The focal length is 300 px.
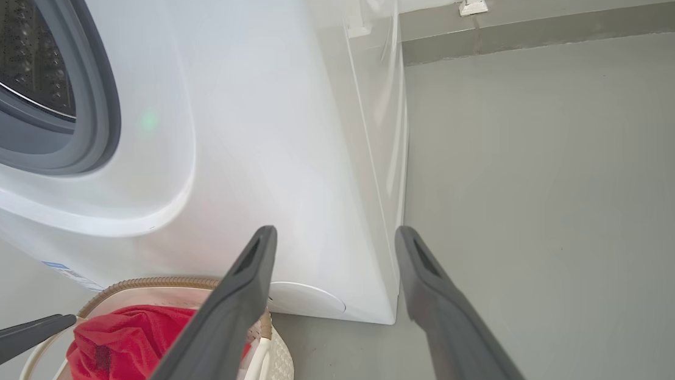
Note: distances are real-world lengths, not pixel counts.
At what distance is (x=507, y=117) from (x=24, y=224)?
904mm

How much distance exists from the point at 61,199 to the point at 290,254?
0.30m

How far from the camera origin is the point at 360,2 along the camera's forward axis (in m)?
0.22

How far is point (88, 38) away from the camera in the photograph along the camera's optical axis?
18.4cm

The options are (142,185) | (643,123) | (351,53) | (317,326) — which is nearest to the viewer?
(351,53)

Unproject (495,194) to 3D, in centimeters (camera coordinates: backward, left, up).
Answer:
(-55.1, -28.7, -1.0)

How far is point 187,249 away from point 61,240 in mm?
225

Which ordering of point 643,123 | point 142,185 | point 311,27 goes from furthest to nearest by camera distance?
1. point 643,123
2. point 142,185
3. point 311,27

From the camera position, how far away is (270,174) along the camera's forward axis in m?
0.22

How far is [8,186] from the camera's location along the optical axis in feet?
1.14

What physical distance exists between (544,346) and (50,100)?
2.365 ft

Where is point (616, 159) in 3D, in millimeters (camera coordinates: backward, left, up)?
(-545, -507, 56)

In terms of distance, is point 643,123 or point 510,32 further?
point 510,32

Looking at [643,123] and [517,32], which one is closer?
[643,123]

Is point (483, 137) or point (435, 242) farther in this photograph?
point (483, 137)

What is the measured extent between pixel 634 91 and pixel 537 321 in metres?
0.61

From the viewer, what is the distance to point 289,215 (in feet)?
0.82

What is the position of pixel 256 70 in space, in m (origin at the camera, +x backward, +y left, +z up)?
(-0.161, 0.044, 0.064)

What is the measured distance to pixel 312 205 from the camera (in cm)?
23.5

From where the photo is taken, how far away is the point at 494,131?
0.67 metres

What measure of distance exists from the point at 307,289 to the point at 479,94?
0.69 metres

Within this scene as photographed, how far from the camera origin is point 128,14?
169mm

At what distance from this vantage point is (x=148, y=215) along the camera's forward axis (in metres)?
0.32
